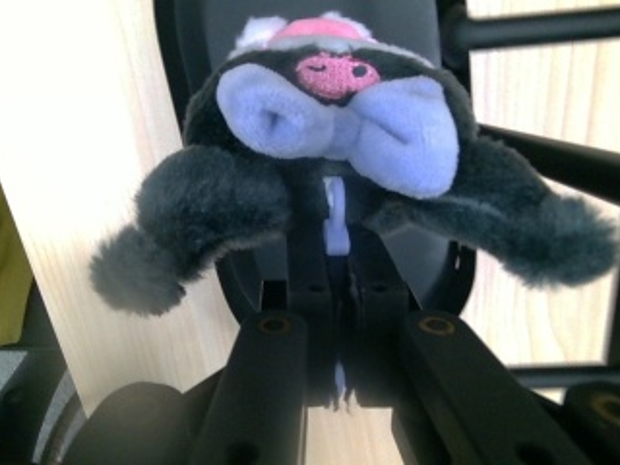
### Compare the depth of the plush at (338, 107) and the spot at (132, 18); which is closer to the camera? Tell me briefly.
The plush at (338, 107), it seems.

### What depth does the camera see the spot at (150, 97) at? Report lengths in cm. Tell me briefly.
Depth: 24.7 centimeters.

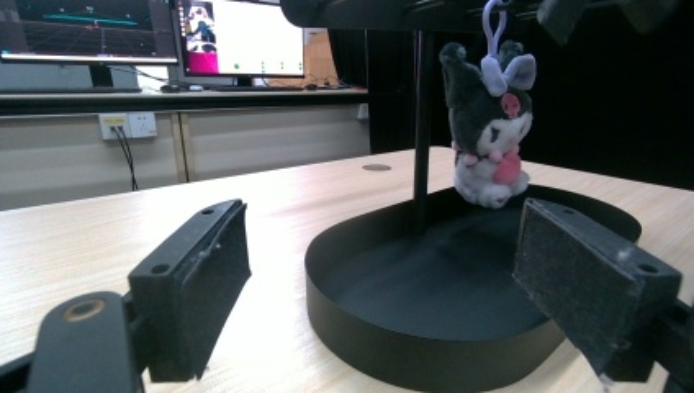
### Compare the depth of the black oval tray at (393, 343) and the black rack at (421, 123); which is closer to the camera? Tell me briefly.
The black oval tray, it seems.

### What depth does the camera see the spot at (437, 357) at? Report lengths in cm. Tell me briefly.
Depth: 15.2 centimeters.

